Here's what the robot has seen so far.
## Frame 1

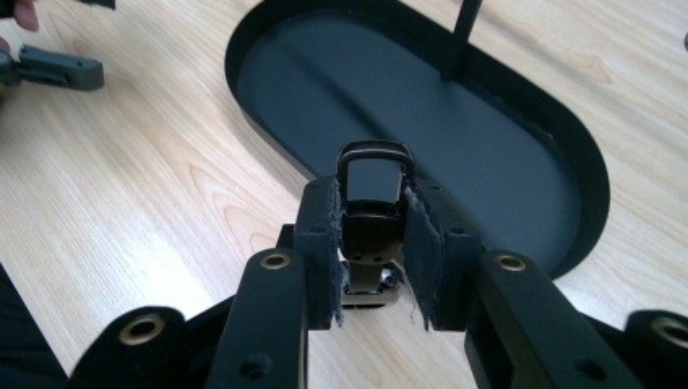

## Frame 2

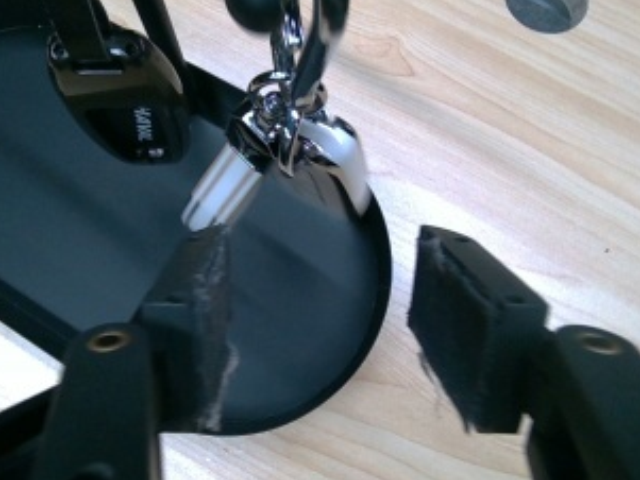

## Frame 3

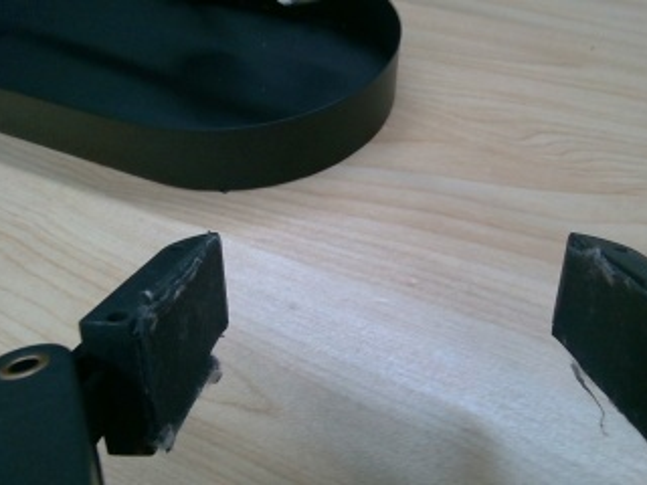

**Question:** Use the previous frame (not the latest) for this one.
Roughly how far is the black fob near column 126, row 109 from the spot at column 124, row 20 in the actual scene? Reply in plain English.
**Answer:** approx 16.9 centimetres

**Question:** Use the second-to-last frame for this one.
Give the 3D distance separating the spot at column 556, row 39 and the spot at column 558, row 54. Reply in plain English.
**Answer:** Best guess: 1.0 centimetres.

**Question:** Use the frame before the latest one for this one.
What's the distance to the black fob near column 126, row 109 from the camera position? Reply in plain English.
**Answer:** 14.4 centimetres from the camera.

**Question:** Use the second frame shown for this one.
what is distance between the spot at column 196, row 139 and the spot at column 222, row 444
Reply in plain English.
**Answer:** Somewhere around 16.1 centimetres.

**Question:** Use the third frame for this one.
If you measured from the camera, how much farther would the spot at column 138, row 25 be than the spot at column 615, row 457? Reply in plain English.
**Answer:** Just about 15.4 centimetres.

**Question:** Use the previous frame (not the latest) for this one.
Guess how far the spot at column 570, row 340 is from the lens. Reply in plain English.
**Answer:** It's roughly 7.1 centimetres from the lens.

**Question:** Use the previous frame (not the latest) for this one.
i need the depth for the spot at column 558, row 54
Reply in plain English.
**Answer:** Roughly 28.6 centimetres.

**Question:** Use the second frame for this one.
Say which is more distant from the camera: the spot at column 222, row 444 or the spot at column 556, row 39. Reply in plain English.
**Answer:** The spot at column 556, row 39 is farther.

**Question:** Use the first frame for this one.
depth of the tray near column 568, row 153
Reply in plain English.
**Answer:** I'd estimate 24.8 centimetres.

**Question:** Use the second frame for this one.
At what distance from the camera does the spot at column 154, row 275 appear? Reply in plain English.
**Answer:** Around 23.5 centimetres.

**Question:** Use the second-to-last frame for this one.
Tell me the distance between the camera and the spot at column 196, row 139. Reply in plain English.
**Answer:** Maybe 25.4 centimetres.

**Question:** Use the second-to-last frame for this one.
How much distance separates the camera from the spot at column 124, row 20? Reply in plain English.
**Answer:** 27.4 centimetres from the camera.

